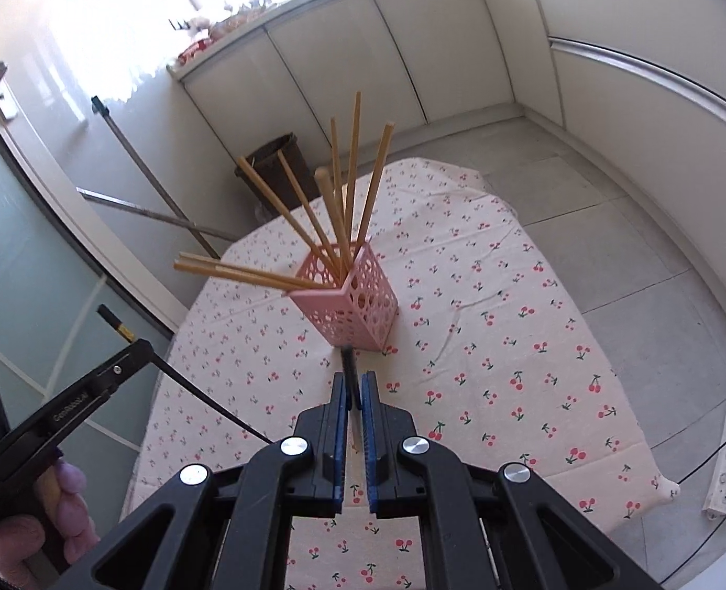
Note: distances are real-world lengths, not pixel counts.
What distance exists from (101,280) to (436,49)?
4.168 feet

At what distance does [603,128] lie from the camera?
1.946 ft

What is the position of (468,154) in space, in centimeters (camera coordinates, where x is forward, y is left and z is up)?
(107.3, -39.0, 51.9)

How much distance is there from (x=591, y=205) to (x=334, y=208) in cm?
77.6

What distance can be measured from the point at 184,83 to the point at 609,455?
5.066 ft

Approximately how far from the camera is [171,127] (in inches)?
34.41

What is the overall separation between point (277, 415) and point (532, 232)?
70.2cm

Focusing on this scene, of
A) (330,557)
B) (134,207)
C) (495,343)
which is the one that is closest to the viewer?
(330,557)

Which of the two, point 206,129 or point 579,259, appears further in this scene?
point 206,129

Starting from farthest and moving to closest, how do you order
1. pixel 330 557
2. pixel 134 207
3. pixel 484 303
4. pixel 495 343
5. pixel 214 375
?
pixel 134 207 → pixel 214 375 → pixel 484 303 → pixel 495 343 → pixel 330 557

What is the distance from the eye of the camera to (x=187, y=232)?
2.851 feet

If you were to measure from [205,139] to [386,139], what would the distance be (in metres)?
1.152

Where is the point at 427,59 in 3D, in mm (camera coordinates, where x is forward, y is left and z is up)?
(967, -248, 892)

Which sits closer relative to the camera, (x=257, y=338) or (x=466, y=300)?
(x=466, y=300)

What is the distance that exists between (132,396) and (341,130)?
1.169 metres

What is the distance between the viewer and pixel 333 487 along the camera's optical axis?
0.205ft

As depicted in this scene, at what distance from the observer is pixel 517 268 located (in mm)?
346

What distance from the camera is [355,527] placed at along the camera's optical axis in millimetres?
230

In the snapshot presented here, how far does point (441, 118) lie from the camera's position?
1.158 m

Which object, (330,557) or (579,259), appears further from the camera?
(579,259)

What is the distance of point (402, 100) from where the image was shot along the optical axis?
43.40 inches

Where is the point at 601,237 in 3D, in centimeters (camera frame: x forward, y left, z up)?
(61.2, -57.4, 14.2)

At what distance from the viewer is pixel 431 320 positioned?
13.79 inches
